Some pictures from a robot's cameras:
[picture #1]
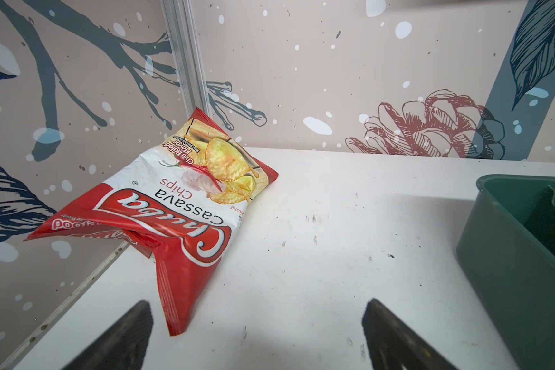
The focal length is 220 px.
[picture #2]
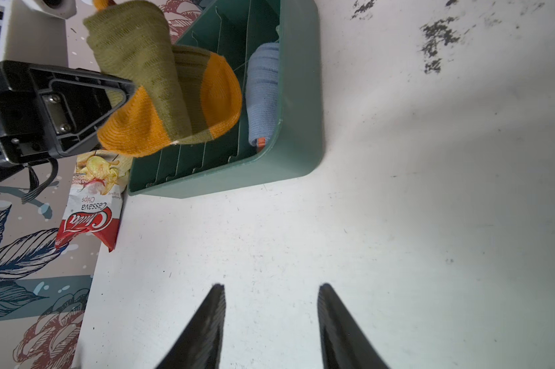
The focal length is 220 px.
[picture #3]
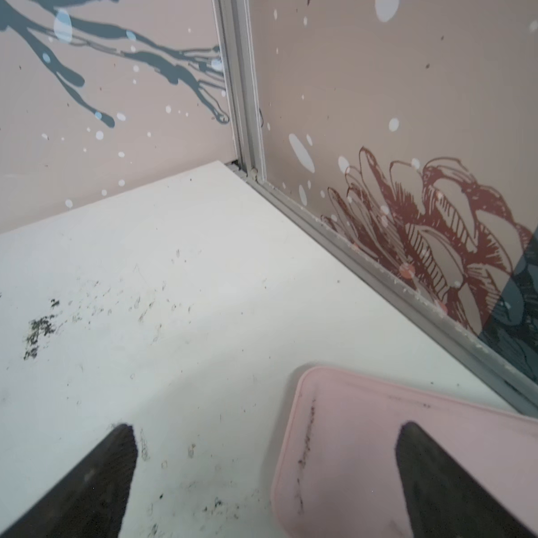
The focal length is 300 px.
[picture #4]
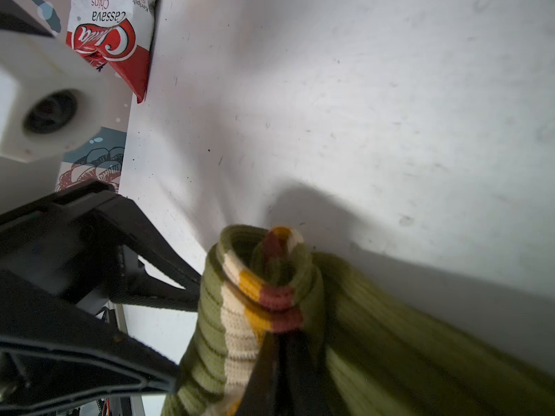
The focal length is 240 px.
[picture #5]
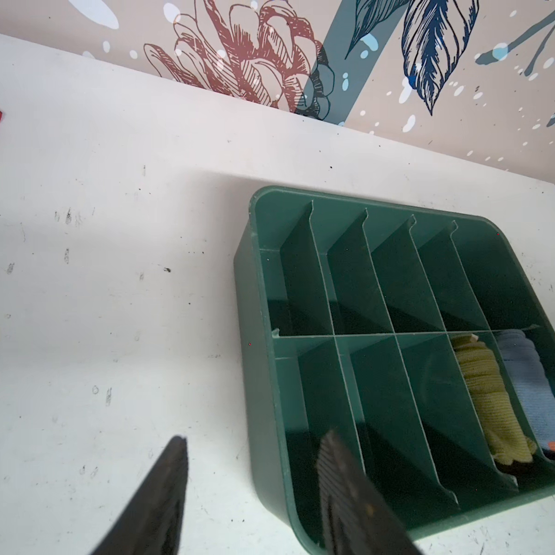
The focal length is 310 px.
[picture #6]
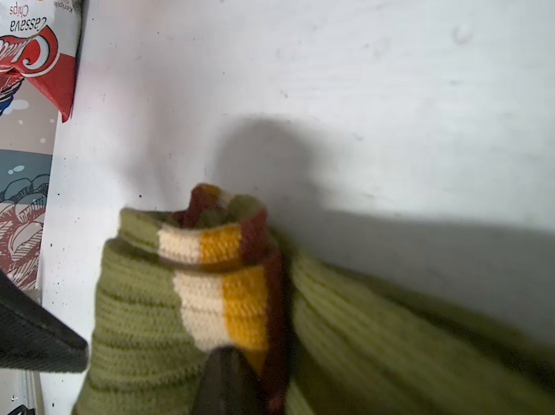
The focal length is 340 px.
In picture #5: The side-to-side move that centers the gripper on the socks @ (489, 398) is 19.6 cm to the right.
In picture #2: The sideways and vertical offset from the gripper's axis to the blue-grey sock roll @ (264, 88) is 0.3 cm to the left and 5.7 cm up.
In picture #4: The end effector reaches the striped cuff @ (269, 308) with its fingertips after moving 0.4 cm to the left, 2.2 cm up and 0.6 cm back.
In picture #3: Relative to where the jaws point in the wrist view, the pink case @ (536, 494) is 6.9 cm down.
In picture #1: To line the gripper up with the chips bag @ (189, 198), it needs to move 8.0 cm to the left.
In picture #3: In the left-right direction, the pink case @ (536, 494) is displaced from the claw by 13.0 cm to the right.
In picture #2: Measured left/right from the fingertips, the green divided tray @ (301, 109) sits 2.9 cm to the right.
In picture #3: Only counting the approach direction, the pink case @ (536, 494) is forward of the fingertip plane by 1.9 cm.
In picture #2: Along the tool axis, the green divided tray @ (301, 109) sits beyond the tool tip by 13.3 cm.
